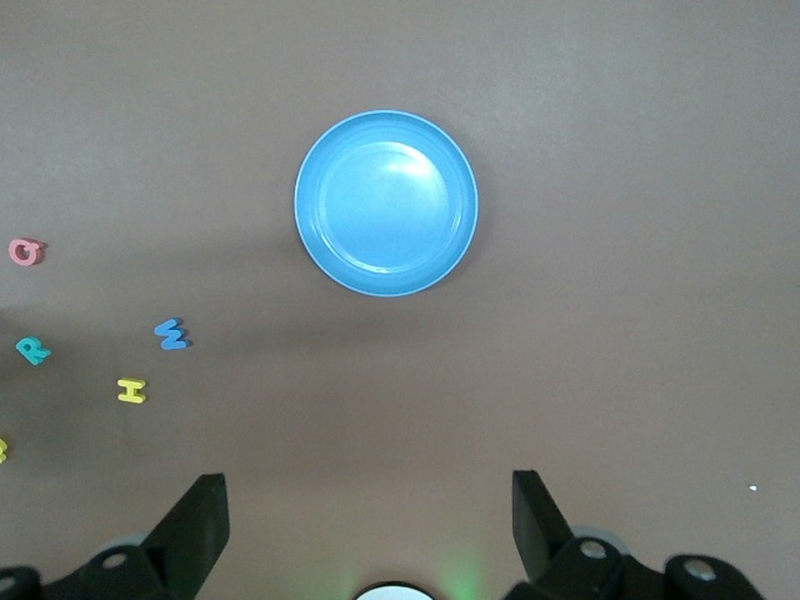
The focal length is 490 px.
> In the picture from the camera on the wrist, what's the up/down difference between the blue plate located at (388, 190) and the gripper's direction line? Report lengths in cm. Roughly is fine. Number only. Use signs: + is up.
+14
